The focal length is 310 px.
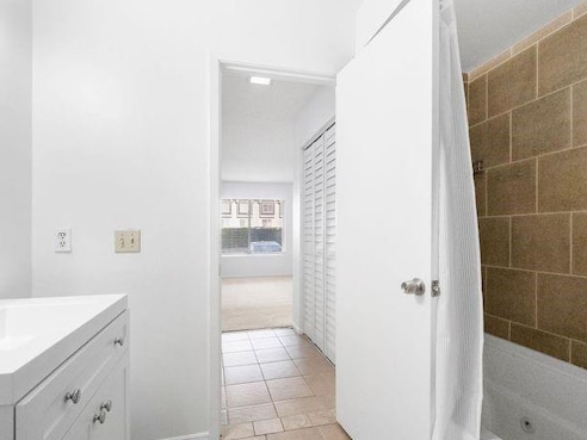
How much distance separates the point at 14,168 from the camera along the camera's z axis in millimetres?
1291

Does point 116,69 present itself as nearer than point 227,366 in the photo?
Yes

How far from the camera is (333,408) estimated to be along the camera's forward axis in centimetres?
190

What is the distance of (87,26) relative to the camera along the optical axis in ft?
4.83

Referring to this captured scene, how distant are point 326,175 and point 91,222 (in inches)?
72.1

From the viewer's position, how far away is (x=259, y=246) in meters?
8.26

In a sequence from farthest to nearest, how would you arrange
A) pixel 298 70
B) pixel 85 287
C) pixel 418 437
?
pixel 298 70 > pixel 85 287 > pixel 418 437

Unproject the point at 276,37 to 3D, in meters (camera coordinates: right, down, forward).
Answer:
(-0.10, -1.00, 1.71)

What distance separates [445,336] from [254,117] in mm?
3190

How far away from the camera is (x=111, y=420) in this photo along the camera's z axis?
1013mm

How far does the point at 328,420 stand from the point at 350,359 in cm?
48

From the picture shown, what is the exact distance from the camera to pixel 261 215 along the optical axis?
829 cm

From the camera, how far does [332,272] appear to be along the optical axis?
254 cm

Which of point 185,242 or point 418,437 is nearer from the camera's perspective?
point 418,437

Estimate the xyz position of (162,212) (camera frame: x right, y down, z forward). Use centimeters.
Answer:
(-67, -3, 155)

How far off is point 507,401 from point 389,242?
3.54 ft

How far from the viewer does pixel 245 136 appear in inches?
171

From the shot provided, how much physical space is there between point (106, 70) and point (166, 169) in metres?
0.54

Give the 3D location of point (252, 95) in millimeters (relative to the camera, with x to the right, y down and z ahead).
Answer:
(-413, -1213, 3030)

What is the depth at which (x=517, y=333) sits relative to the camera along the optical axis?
1661 mm

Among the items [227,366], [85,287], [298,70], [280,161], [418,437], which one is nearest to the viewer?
[418,437]

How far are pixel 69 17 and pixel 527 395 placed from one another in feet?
9.34

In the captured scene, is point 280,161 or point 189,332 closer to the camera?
point 189,332
